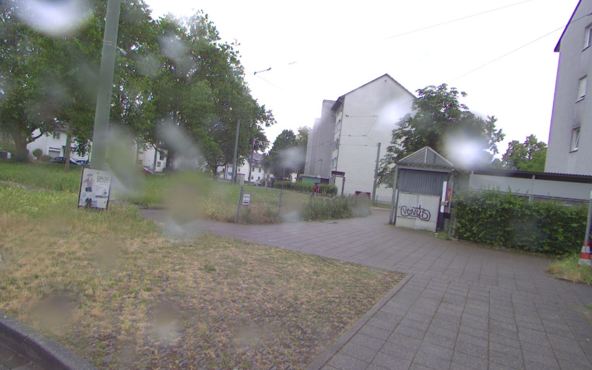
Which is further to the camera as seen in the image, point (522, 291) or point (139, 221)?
point (139, 221)

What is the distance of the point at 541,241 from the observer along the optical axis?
11940mm

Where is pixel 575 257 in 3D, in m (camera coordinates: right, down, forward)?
(6.43, 1.62, 9.53)

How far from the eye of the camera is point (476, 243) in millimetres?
12659

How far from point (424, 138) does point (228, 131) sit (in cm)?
2238

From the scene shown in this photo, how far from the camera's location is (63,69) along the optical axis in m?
20.4

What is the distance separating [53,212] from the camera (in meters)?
7.61

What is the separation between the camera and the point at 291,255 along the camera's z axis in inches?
308

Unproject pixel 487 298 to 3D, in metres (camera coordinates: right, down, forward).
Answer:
(2.92, 1.68, 6.22)

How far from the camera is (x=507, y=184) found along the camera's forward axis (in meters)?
13.4

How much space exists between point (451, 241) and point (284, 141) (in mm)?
63652

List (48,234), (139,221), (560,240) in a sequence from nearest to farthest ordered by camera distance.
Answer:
(48,234), (139,221), (560,240)

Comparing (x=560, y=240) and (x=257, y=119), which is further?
(x=257, y=119)

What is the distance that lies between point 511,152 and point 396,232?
70933 mm

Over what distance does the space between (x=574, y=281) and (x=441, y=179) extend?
8076 millimetres

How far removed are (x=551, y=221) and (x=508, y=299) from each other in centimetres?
685

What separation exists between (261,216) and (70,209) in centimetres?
573

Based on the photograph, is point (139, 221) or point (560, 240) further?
point (560, 240)

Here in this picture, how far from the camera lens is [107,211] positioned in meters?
8.91

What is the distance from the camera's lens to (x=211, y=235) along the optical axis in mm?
8856

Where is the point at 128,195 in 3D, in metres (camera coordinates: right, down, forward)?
(-6.56, 0.39, 14.85)

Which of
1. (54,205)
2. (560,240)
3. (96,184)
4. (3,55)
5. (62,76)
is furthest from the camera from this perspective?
(3,55)

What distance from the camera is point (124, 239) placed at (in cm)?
719
